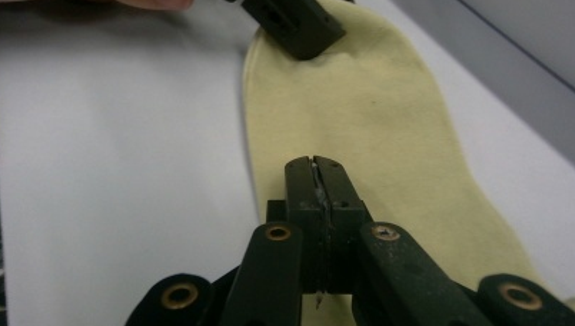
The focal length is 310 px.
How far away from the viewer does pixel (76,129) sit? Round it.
14 centimetres.
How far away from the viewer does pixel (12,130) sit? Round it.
14 centimetres.
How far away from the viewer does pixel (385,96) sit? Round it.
12 centimetres.
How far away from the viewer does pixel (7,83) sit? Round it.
15 centimetres.
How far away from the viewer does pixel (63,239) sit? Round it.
11 centimetres.
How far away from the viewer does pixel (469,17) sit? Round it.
16 centimetres.
